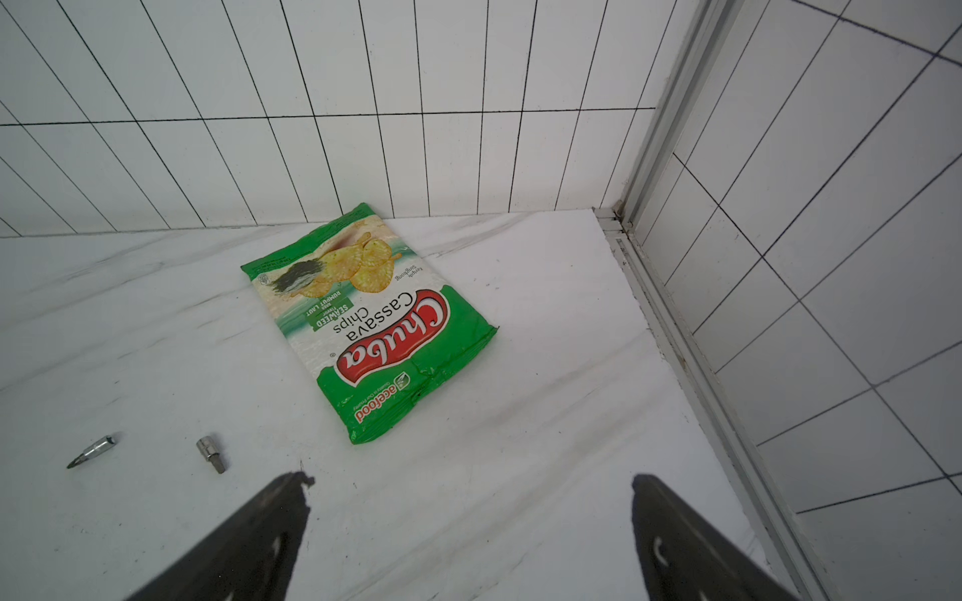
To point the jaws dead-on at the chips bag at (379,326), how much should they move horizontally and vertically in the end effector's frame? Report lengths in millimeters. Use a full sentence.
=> It's 105 mm to the left and 106 mm down in the gripper's frame.
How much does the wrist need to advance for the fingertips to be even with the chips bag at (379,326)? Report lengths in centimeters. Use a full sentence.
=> The remaining forward travel before the fingers are even with the chips bag at (379,326) is 26.4 cm.
